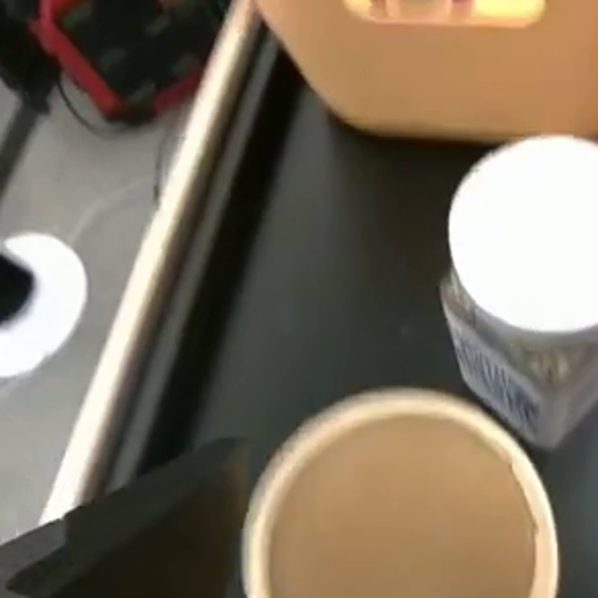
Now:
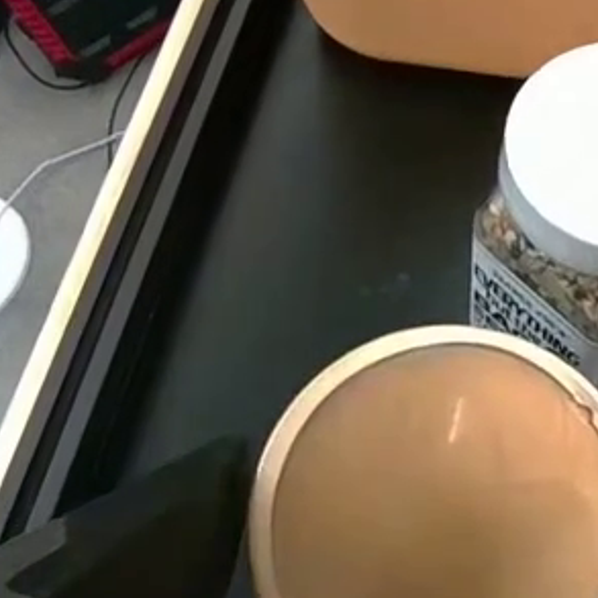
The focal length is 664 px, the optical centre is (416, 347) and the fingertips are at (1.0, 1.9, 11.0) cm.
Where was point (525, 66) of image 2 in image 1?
[502, 132]
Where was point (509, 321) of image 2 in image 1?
[483, 372]
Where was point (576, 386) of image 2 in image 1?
[503, 450]
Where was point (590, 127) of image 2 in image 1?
[517, 223]
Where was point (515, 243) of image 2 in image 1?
[473, 312]
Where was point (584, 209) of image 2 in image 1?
[512, 294]
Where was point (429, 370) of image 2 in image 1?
[386, 440]
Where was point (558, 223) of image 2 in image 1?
[492, 306]
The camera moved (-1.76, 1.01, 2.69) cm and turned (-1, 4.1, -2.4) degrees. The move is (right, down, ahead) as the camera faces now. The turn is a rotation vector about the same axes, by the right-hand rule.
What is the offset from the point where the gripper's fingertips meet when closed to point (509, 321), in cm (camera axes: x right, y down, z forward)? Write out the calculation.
In image 1: (483, 372)
Lens distortion: small
Without the rotation = (483, 372) rotated by (1, -4.1, 2.4) degrees = (434, 362)
Shift in x = 434 - 509 = -75 px
Pixels from centre = 434 - 416 = 18 px
Depth = (focal length * move right - pixels from centre * move ahead) / shift = (664 * (-1.76) - 18 * 2.69) / (-75) = (-1168.64 - 48.42) / (-75) = -1217.06 / (-75) = 16.2 cm
Right of the camera = (x - centre x) * depth / focal length = (509 - 416) * 16.2 / 664 = 2.3 cm
Down from the camera = (y - centre y) * depth / focal length = (321 - 347) * 16.2 / 664 = -0.6 cm
Offset = (right, down, depth) - fingertips = (2.3, -0.6, 16.2) - (1.0, 1.9, 11.0) = (1.3, -2.5, 5.2) cm
Would closing now pinch that exact spot? no
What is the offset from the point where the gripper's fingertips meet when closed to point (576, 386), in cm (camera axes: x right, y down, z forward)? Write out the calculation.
In image 1: (503, 450)
Lens distortion: small
Without the rotation = (503, 450) rotated by (1, -4.1, 2.4) degrees = (451, 440)
Shift in x = 451 - 576 = -125 px
Pixels from centre = 451 - 416 = 35 px
Depth = (focal length * move right - pixels from centre * move ahead) / shift = (664 * (-1.76) - 35 * 2.69) / (-125) = (-1168.64 - 94.15) / (-125) = -1262.79 / (-125) = 10.1 cm
Right of the camera = (x - centre x) * depth / focal length = (576 - 416) * 10.1 / 664 = 2.4 cm
Down from the camera = (y - centre y) * depth / focal length = (386 - 347) * 10.1 / 664 = 0.6 cm
Offset = (right, down, depth) - fingertips = (2.4, 0.6, 10.1) - (1.0, 1.9, 11.0) = (1.4, -1.3, -0.9) cm
Would closing now pinch that exact spot? maybe
